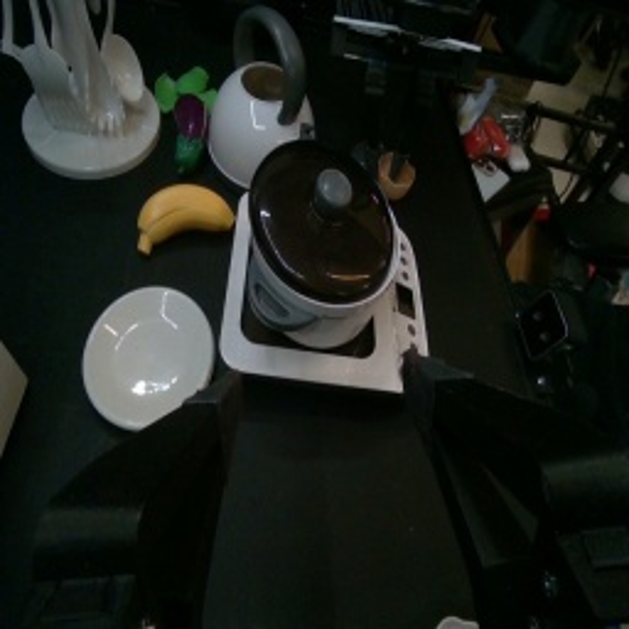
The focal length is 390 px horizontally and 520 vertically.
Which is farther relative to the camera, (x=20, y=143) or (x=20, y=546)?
(x=20, y=143)

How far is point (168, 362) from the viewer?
30.2 centimetres

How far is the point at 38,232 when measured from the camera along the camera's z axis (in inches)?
13.35

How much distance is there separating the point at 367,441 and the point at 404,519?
0.052 meters

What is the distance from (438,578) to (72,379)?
0.970ft

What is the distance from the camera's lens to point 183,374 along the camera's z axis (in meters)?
0.299

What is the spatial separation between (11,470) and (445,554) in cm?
31.2

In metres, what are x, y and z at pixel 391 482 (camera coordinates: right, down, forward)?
(0.060, 0.098, 0.302)

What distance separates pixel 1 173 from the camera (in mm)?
359

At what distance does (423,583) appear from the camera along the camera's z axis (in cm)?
27.6

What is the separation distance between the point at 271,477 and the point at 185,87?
35.2 cm

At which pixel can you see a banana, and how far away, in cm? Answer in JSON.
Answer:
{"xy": [183, 214], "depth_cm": 35.0}

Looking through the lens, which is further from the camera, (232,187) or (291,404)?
(232,187)

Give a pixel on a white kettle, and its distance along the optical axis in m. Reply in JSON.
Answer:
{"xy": [256, 111], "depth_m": 0.365}

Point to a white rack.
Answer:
(79, 104)

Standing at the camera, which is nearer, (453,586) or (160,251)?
(453,586)

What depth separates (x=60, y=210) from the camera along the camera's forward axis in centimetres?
35.3

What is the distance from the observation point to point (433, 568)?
0.924 feet

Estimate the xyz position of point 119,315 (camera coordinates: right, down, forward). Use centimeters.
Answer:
(-15.8, -0.1, 30.9)

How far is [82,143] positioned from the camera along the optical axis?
38.2cm
